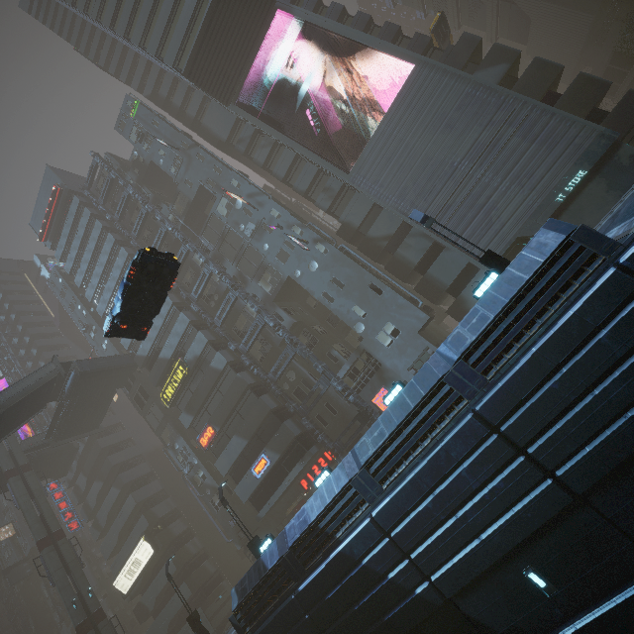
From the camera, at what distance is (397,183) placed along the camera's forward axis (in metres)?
22.7

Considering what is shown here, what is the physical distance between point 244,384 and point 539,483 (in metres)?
22.3

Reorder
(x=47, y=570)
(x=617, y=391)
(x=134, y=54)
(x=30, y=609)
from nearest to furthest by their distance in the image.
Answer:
(x=617, y=391) → (x=47, y=570) → (x=134, y=54) → (x=30, y=609)

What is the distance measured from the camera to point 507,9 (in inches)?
1553

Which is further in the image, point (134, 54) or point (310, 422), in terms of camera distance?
point (134, 54)

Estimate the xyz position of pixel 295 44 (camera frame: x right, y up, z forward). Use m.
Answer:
(-2.27, 29.11, 33.81)

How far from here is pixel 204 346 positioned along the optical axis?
98.3ft

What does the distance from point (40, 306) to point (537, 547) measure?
7306 cm

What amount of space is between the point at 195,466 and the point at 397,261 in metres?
28.8

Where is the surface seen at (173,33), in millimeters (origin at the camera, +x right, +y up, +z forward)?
(-12884, 25544, 28531)

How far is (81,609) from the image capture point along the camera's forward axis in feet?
97.9

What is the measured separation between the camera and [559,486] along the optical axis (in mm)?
9742

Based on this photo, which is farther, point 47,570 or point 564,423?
point 47,570

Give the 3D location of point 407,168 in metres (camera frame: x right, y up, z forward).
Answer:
(6.38, 10.43, 22.33)

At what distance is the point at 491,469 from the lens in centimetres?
1055

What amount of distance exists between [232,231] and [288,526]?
26.1 metres

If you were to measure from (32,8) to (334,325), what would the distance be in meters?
75.5

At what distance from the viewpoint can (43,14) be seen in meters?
50.8

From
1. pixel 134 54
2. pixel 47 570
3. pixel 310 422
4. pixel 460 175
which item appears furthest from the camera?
pixel 134 54

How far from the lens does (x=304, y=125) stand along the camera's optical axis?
44.1 metres

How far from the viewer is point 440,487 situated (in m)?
11.4

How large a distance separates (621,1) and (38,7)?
8041 cm

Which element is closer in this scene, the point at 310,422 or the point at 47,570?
the point at 310,422
